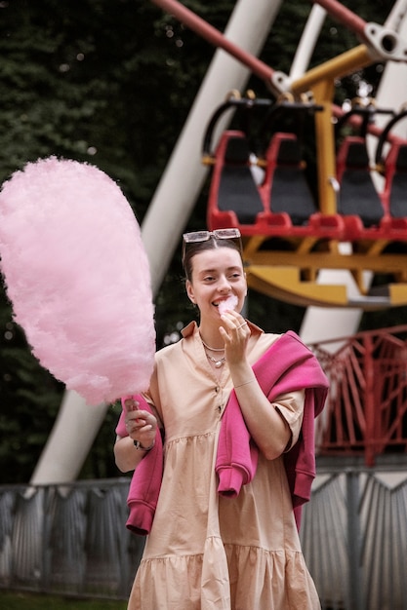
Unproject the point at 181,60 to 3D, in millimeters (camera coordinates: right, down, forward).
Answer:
(-284, -3095, 15539)

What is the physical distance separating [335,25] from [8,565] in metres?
8.42

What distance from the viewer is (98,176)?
9.17 feet

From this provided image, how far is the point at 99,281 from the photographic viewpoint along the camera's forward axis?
2.69 meters

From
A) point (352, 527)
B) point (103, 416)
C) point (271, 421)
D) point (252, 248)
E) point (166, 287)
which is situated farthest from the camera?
point (166, 287)

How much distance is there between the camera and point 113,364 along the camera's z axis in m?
2.67

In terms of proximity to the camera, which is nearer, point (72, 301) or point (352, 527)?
point (72, 301)

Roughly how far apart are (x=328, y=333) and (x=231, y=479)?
9.62 m

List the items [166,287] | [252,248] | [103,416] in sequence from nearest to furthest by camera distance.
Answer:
[252,248]
[103,416]
[166,287]

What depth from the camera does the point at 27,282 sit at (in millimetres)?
2699

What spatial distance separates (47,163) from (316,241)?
5.92 metres

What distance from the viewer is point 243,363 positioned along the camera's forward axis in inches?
105

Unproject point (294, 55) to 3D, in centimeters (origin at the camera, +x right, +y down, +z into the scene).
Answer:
(112, -310, 1520)

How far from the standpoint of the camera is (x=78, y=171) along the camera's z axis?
278cm

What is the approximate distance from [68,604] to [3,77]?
21.9 feet

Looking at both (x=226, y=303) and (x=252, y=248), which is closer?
(x=226, y=303)

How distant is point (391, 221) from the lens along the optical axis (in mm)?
8672

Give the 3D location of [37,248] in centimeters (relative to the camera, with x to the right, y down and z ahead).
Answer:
(-36, -12, 268)

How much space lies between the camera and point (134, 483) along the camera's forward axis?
282cm

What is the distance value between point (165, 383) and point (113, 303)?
301 mm

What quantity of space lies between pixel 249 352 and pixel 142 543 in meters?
5.58

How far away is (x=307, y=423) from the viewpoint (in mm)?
2801

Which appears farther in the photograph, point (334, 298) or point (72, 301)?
point (334, 298)
